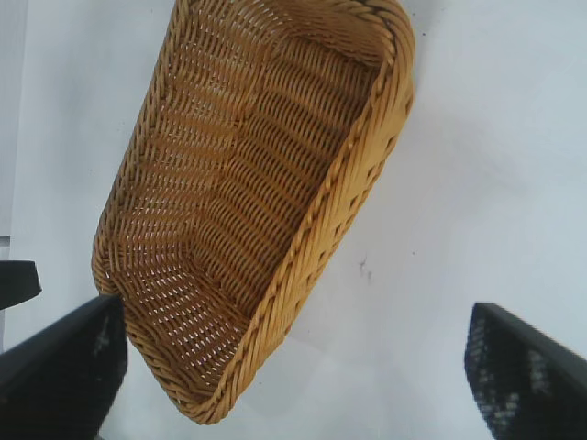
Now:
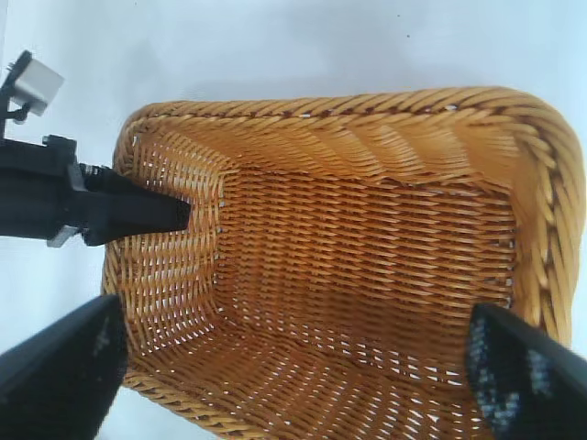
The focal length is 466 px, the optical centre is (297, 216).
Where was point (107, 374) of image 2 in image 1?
on the gripper
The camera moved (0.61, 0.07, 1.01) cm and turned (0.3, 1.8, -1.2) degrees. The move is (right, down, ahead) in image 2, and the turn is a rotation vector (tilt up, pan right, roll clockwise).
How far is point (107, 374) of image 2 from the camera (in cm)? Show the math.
Match in image 1: it moves with the camera, so can't triangulate
Depth ≈ 11.0 cm
